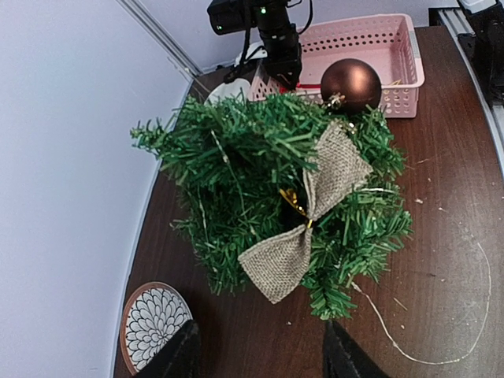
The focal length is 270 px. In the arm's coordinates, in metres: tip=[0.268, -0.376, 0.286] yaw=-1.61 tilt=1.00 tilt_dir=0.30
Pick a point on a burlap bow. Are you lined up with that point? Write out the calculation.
Burlap bow: at (276, 264)
Going straight down, the gripper lands at: (358, 324)
Gap right in the image ≈ -0.020 m
Gap up in the image ≈ 0.042 m
Image right, in the arm's axes = (cos(yaw), sin(yaw)) = (cos(-1.61), sin(-1.61)) = (-0.039, -0.999)
Image up, in the arm's axes = (-sin(yaw), cos(yaw)) = (0.999, -0.039)
Move = gap right × image right + gap up × image up = -0.020 × (-0.039, -0.999) + 0.042 × (0.999, -0.039) = (0.043, 0.018) m
Goal = tip + move = (0.268, -0.376) + (0.043, 0.018) = (0.311, -0.358) m
Length of the move = √(0.043² + 0.018²) = 0.047 m
Lined up (within 0.02 m)? 0.047 ≥ 0.02, so no
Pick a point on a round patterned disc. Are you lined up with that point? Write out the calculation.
Round patterned disc: at (156, 311)
Going straight down, the gripper lands at: (358, 324)
Gap right in the image ≈ -0.361 m
Gap up in the image ≈ 0.020 m
Image right, in the arm's axes = (cos(yaw), sin(yaw)) = (cos(-1.61), sin(-1.61)) = (-0.039, -0.999)
Image up, in the arm's axes = (-sin(yaw), cos(yaw)) = (0.999, -0.039)
Move = gap right × image right + gap up × image up = -0.361 × (-0.039, -0.999) + 0.020 × (0.999, -0.039) = (0.034, 0.360) m
Goal = tip + move = (0.268, -0.376) + (0.034, 0.360) = (0.302, -0.016) m
Length of the move = √(0.034² + 0.360²) = 0.362 m
Lined up (within 0.02 m)? 0.362 ≥ 0.02, so no
